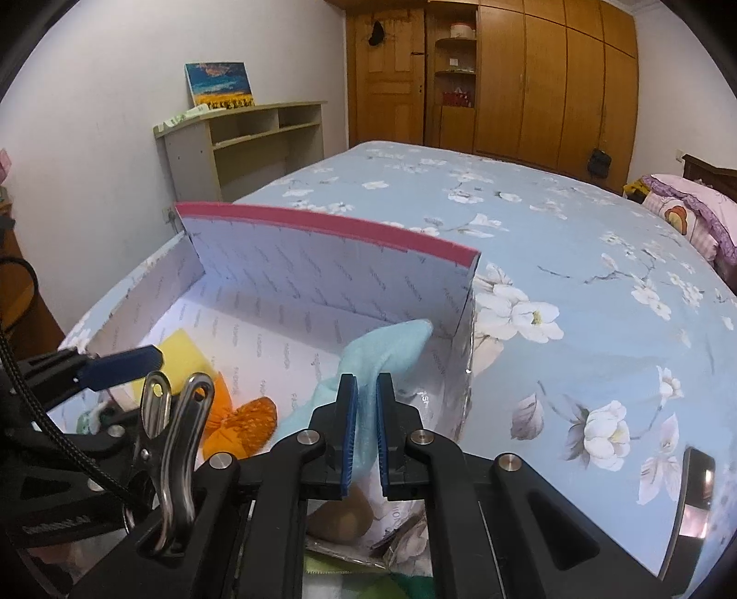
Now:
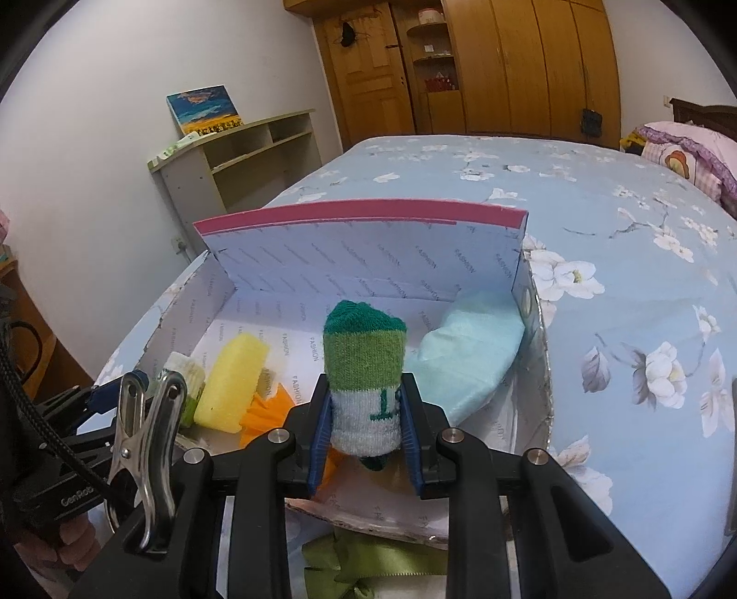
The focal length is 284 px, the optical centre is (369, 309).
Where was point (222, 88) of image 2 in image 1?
[241, 65]
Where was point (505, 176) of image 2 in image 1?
[494, 202]
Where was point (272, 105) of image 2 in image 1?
[287, 90]
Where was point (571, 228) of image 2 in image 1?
[546, 267]
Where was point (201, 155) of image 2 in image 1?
[206, 130]
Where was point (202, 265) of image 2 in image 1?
[177, 245]
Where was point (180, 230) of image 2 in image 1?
[172, 200]
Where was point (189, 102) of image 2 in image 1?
[206, 73]
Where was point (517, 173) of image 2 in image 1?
[508, 201]
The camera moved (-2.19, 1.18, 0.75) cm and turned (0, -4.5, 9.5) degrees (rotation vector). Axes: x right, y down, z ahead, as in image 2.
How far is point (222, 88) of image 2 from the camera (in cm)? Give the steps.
Match in image 1: (241, 65)
Lens distortion: too large to triangulate
Depth ≈ 125.6 cm
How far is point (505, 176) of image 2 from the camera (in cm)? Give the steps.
Match in image 1: (494, 202)
Lens distortion: too large to triangulate
Depth ≈ 48.1 cm
